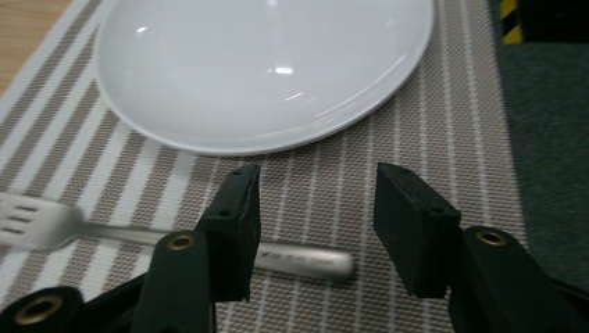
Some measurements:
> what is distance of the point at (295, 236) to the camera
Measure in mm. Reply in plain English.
136 mm.
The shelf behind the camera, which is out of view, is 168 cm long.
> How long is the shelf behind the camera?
168 cm
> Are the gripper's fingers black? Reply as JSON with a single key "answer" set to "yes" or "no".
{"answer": "yes"}
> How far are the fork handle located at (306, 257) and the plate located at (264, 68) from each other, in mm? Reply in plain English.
Roughly 114 mm in a straight line.
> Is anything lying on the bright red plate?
The plate is white, not red, and nothing can be seen lying on it.
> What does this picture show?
A black two-fingered gripper is held over a metal fork lying beside a shiny white plate on a striped placemat.
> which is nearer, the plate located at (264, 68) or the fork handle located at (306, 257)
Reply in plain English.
The fork handle is closest.
